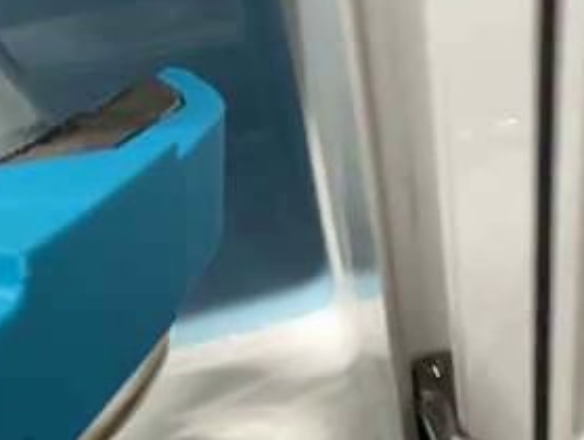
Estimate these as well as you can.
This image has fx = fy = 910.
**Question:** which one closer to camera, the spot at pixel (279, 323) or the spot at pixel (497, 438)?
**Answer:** the spot at pixel (497, 438)

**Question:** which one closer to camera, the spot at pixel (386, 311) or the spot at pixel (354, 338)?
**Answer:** the spot at pixel (386, 311)

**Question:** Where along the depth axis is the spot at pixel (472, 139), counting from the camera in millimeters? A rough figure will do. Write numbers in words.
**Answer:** one hundred sixty-seven millimetres

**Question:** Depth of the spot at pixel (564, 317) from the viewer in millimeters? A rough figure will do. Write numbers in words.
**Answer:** one hundred sixty-six millimetres

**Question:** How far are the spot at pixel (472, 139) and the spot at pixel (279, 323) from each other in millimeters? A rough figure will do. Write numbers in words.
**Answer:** one hundred fifty-nine millimetres

